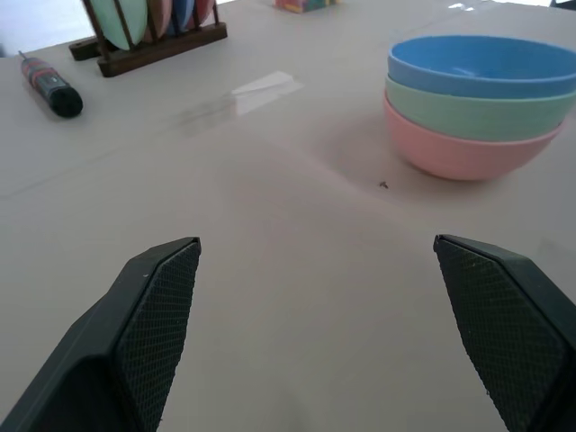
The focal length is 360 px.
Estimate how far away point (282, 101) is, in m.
0.403
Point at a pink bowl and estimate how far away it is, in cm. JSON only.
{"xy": [455, 155], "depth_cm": 24.5}
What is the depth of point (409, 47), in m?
0.288
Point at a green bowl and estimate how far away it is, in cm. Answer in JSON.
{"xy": [473, 112], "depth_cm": 22.1}
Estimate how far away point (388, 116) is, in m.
0.273
